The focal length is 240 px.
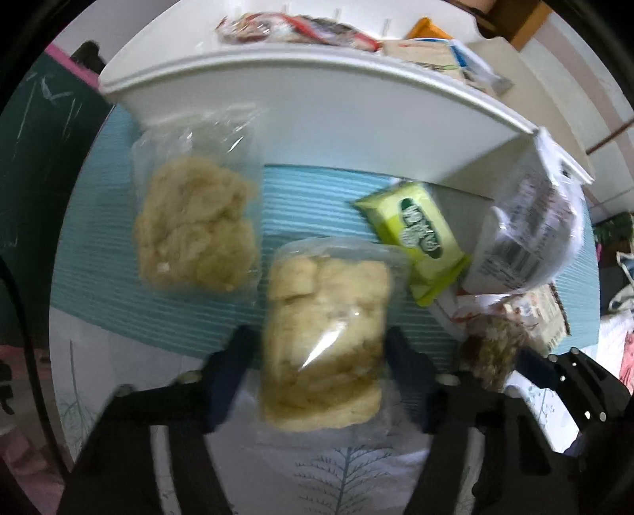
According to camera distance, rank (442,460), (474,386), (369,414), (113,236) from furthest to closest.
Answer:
1. (113,236)
2. (369,414)
3. (474,386)
4. (442,460)

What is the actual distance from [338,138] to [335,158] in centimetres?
1.7

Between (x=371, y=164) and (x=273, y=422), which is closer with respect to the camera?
(x=273, y=422)

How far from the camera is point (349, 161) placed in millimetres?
116

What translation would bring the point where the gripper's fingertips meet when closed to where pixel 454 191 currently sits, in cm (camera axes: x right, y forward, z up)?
(9.2, 0.6, 8.5)

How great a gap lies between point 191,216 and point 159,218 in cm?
1.3

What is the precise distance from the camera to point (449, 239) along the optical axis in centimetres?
11.4

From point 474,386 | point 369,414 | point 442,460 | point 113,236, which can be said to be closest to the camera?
point 442,460

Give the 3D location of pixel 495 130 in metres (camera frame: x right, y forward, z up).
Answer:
(0.077, 0.070, 0.059)

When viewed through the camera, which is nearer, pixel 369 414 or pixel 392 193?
pixel 369 414

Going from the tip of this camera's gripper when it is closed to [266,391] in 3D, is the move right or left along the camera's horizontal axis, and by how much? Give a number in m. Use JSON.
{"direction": "left", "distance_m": 0.019}

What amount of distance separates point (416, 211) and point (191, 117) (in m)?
0.112

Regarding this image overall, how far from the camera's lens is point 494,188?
0.389 feet

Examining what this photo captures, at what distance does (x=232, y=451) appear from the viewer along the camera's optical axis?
0.094 m

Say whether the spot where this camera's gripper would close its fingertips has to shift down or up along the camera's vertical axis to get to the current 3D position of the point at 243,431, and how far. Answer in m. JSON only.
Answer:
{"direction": "down", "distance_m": 0.046}

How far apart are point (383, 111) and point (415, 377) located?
98 millimetres

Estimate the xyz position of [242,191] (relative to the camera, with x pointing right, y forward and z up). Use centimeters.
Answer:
(-2.9, 9.0, 3.0)

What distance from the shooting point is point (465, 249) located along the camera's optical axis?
0.428 ft

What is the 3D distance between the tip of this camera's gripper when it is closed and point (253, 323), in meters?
0.037

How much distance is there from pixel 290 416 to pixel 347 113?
0.118 metres

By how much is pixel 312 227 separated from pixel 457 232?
91 mm

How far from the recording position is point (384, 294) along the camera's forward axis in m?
0.093

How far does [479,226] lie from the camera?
5.35 inches

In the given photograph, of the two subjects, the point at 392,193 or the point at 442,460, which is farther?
the point at 392,193

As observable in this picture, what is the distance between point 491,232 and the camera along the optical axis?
0.105m

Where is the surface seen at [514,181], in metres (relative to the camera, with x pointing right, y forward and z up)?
(0.100, 0.085, 0.044)

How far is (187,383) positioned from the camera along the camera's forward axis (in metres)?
0.068
